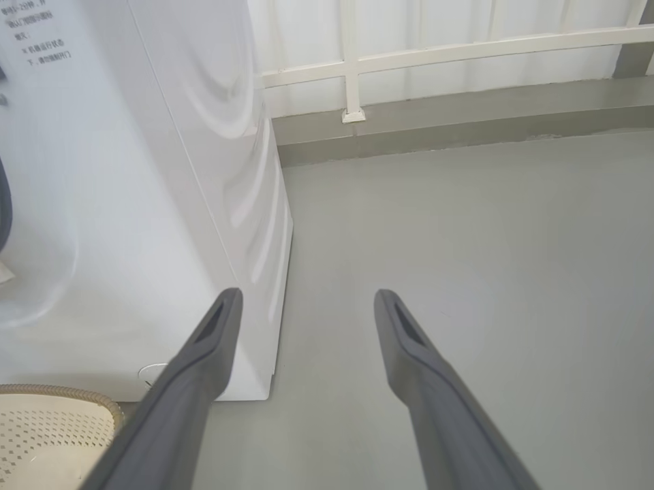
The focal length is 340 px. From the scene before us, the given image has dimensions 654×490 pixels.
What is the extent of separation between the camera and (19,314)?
0.34 meters

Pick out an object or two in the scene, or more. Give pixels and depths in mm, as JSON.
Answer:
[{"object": "white railing", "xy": [475, 47], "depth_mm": 1012}, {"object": "washing machine", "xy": [135, 203], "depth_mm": 248}]

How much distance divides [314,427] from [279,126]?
98.4 cm

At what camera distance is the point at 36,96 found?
0.20 m

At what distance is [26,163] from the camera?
0.24 meters

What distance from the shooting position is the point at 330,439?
1.371 ft

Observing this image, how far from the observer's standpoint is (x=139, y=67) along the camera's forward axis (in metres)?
0.22

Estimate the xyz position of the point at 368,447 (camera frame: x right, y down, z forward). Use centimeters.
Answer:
(5.3, 25.8, 40.7)

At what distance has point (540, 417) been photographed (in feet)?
1.37

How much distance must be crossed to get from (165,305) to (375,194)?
675 mm

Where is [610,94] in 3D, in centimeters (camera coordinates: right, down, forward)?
(80.7, -42.8, 102.1)

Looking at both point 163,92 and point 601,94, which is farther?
point 601,94

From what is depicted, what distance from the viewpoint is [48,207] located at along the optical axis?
0.884ft

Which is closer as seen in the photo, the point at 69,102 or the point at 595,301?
the point at 69,102

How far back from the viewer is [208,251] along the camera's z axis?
0.31m

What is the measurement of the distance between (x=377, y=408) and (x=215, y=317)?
0.42 meters

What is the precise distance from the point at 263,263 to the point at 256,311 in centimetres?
8.3

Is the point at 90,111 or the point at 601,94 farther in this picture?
the point at 601,94
